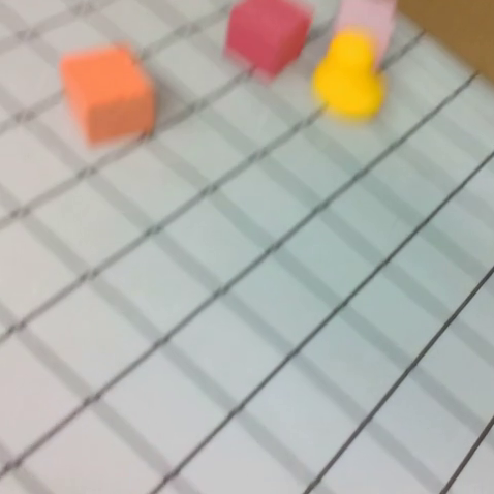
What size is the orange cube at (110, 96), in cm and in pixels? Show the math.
Physical size ≈ 4.5 cm
Edges: (101, 50), (118, 137)
Size in the image = √((118 − 101)² + (137 − 50)²) = 89 px
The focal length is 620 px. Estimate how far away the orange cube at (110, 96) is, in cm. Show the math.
Depth = focal length × physical size ÷ size in the image = 620 × 4.5 ÷ 89 = 31.3 cm
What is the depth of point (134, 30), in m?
0.385
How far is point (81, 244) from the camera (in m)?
0.309
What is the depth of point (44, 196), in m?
0.317
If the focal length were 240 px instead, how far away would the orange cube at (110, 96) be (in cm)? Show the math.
Depth = focal length × physical size ÷ size in the image = 240 × 4.5 ÷ 89 = 12.1 cm
